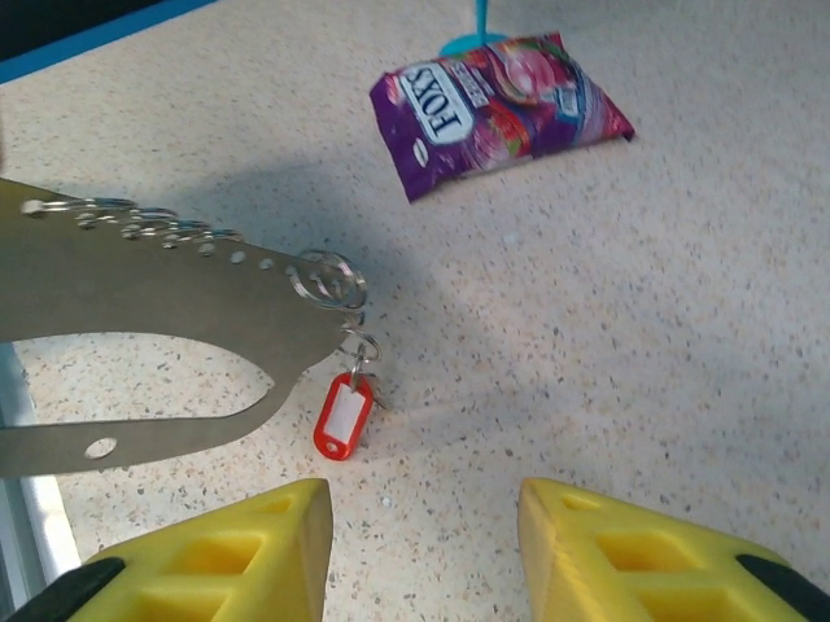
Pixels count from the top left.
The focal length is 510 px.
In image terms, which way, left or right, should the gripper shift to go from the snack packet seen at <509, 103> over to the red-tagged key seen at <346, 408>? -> left
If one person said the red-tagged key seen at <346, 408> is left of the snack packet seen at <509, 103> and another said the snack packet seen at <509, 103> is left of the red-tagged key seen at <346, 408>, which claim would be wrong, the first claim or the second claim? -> the second claim
